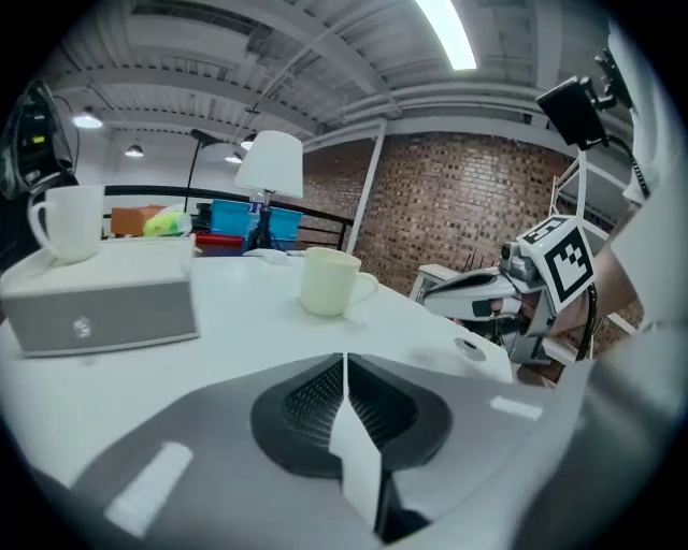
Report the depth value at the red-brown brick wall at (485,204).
130.2 cm

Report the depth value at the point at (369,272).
232.1 cm

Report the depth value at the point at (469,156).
131.2 cm

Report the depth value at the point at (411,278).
192.5 cm

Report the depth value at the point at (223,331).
15.6 cm

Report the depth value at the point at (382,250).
216.2 cm

